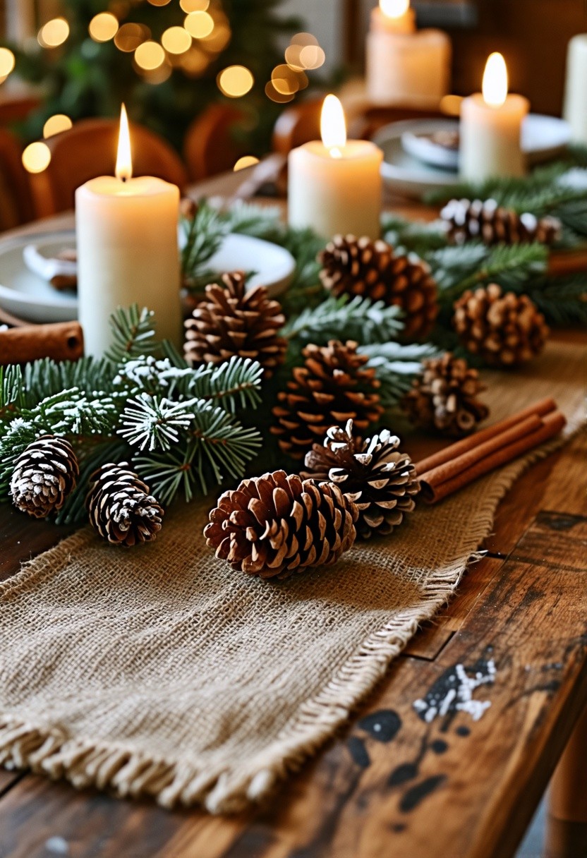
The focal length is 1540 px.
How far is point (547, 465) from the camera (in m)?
1.013
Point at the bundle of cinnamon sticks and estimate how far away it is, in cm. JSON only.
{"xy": [487, 451], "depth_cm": 99.5}
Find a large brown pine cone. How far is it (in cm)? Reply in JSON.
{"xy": [281, 526], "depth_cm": 83.7}
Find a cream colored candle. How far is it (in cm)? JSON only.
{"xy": [127, 250], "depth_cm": 100.4}
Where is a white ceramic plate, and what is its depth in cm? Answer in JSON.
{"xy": [442, 162], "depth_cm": 164.5}
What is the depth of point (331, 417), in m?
0.967
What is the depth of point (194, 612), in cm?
82.9
